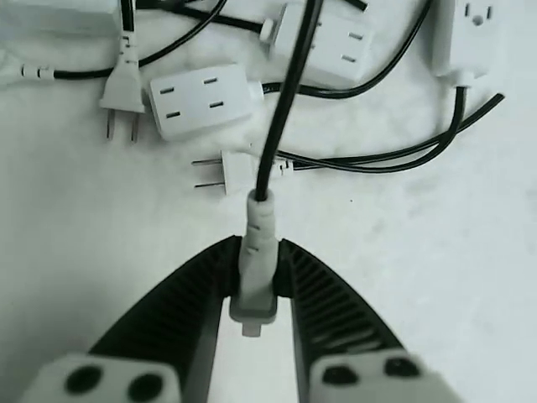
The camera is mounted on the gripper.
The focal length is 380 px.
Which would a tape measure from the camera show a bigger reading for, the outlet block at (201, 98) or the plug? the outlet block
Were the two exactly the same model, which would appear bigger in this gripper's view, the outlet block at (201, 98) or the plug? the plug
